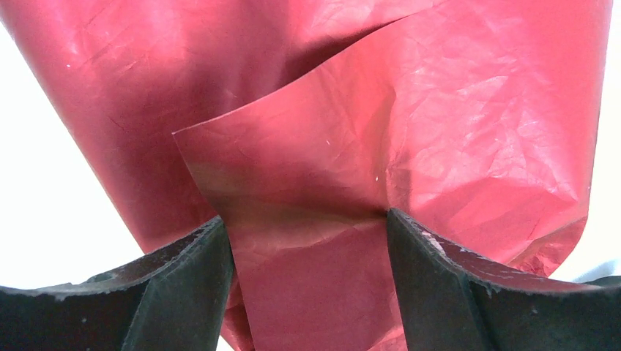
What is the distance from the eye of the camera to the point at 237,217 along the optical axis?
0.127m

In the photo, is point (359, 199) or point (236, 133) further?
point (359, 199)

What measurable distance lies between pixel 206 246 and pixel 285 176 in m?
0.037

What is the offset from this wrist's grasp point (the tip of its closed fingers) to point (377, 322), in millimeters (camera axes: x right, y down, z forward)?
(32, 52, 4)

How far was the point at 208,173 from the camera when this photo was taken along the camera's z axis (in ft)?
0.383

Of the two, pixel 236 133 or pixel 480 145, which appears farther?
pixel 480 145

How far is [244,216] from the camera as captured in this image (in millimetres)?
126

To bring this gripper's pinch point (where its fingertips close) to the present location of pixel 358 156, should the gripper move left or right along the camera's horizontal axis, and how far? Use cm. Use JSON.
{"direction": "right", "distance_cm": 1.9}

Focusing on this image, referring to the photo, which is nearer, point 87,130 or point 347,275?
point 87,130

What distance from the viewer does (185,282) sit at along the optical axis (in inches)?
3.37

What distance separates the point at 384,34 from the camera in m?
0.121

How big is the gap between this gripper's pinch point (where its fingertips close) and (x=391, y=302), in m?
0.057

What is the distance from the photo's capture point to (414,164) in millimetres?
141

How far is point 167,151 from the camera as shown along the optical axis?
0.123 m

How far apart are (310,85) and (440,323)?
0.280 ft

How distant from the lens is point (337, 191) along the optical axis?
0.418ft

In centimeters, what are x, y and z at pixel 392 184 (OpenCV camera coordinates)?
(3.4, 0.4, 14.0)

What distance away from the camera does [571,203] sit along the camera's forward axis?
149 millimetres

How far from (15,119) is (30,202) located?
33 millimetres

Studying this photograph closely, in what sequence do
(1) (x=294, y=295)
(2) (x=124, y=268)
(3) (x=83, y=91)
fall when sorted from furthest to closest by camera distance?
(1) (x=294, y=295), (3) (x=83, y=91), (2) (x=124, y=268)

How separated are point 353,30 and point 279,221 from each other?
0.264 feet

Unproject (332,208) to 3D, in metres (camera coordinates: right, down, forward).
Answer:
(0.007, 0.013, 0.132)

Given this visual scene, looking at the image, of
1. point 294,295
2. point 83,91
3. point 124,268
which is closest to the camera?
point 124,268

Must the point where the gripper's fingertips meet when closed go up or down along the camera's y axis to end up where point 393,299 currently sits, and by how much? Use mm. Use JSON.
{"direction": "down", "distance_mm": 41}

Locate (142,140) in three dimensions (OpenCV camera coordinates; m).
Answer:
(-0.066, -0.014, 0.120)

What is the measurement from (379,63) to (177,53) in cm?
7.5

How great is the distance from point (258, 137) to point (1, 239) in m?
0.109
